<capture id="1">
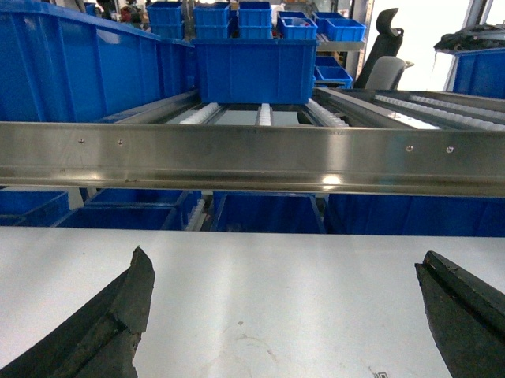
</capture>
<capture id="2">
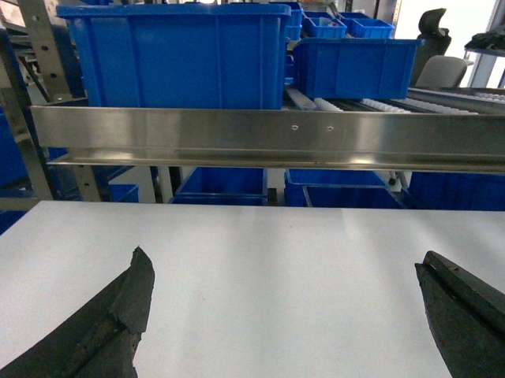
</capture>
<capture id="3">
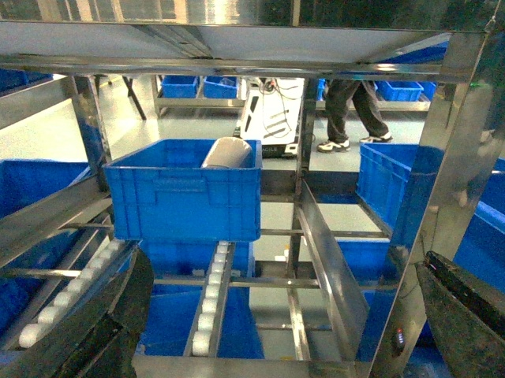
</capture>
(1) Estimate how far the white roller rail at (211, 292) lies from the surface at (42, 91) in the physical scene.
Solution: Roughly 684mm
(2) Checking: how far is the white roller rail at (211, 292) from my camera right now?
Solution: Roughly 531mm
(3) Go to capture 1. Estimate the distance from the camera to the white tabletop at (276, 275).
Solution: Roughly 450mm
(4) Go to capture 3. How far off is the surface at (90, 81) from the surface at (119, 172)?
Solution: Roughly 427mm
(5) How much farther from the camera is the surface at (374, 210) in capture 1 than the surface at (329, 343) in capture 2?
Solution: 441mm
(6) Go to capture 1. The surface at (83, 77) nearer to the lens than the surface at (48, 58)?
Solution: Nope
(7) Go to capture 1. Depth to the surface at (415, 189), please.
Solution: Roughly 483mm
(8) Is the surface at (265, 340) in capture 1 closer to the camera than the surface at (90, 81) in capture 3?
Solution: Yep
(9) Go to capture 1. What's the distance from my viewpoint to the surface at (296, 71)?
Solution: Roughly 868mm
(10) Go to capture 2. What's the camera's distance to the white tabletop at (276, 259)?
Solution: Roughly 480mm
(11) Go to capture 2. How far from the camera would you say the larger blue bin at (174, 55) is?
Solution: Roughly 498mm
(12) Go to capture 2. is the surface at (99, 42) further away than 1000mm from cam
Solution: Nope
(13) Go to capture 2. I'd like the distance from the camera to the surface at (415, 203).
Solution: Roughly 1079mm
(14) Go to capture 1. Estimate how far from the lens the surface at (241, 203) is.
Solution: Roughly 1151mm
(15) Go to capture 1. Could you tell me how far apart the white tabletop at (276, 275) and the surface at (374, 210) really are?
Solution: Roughly 453mm
